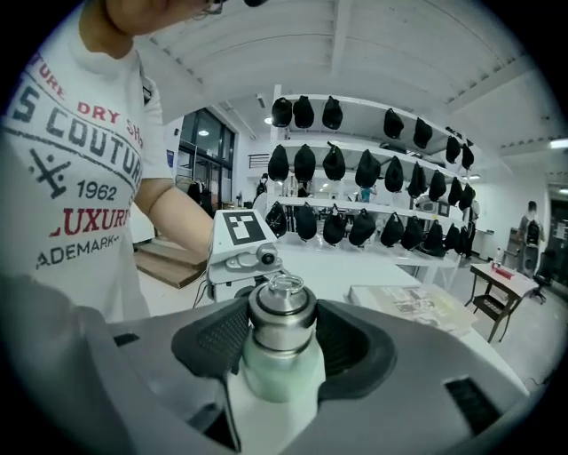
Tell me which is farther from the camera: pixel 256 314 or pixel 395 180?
pixel 395 180

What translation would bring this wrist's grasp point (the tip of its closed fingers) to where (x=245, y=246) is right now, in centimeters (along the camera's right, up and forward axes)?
(-3.8, 3.6, 4.5)

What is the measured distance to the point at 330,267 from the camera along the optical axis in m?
0.466

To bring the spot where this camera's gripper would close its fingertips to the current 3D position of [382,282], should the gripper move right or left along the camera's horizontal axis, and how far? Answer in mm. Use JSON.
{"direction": "right", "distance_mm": 317}

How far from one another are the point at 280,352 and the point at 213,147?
6.077 metres

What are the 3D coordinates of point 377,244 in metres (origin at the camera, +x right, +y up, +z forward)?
(0.904, -0.126, 1.142)

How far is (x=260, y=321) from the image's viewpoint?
9.5 cm

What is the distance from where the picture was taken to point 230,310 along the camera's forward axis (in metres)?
0.082

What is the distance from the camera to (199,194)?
3.399 meters

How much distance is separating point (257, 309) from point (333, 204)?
35.46 inches

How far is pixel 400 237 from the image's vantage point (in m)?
0.763

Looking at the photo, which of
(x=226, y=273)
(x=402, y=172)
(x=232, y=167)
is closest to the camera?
(x=226, y=273)

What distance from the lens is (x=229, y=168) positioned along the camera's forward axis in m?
5.586

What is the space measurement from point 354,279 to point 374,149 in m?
0.920

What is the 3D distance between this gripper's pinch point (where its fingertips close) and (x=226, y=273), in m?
0.071

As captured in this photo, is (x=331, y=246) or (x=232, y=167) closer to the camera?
(x=331, y=246)

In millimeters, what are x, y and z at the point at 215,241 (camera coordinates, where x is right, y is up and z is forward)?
(-75, -10, 136)

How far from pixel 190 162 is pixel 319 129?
4209 mm

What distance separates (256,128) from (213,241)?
292.07 inches

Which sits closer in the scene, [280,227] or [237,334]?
[237,334]

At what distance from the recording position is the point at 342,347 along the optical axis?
0.222ft

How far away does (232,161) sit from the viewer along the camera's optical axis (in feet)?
18.475

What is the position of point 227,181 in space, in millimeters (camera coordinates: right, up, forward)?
(-2588, 2287, 5627)

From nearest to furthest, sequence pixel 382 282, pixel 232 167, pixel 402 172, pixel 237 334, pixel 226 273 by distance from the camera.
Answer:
pixel 237 334 → pixel 226 273 → pixel 382 282 → pixel 402 172 → pixel 232 167

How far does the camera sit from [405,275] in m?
0.375

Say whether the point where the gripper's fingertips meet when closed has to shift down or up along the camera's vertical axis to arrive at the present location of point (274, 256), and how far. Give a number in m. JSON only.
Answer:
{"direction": "up", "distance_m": 0.023}

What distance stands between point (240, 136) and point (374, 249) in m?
7.068
